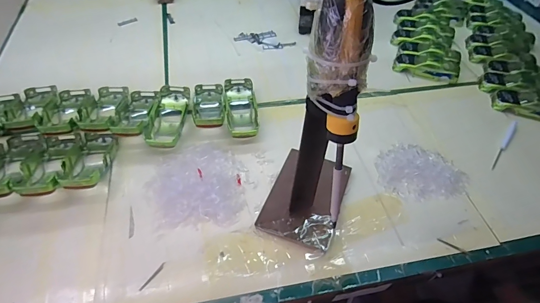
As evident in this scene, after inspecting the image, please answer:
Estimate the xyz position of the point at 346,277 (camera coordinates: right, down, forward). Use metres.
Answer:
(0.095, 0.156, 0.407)

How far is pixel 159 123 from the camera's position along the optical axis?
0.553m

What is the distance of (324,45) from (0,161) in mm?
500

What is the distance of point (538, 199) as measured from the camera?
511mm

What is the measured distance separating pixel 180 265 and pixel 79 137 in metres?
0.270

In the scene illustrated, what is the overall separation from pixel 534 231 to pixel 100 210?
24.88 inches

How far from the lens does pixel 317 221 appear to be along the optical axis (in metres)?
0.443

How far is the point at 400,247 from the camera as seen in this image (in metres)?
0.438

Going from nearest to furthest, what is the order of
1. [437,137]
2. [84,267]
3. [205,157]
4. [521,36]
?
[84,267]
[205,157]
[437,137]
[521,36]

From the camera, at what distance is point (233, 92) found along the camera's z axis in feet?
1.965

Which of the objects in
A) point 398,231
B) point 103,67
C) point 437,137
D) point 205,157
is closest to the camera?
point 398,231

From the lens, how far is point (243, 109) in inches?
23.11

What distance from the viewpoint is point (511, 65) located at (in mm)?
677

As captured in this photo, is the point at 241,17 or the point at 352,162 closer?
the point at 352,162

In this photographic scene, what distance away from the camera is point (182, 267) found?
16.20 inches

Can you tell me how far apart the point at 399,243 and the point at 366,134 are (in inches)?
7.44

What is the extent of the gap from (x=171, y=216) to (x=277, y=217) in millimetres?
146

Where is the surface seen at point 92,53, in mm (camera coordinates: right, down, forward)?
(-369, -204, 683)

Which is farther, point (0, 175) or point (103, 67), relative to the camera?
point (103, 67)

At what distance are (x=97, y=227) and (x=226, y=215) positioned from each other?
171mm

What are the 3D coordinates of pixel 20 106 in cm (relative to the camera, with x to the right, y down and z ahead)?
(-41.8, -7.5, 55.1)

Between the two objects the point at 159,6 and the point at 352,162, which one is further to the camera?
the point at 159,6

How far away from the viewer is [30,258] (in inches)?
16.05
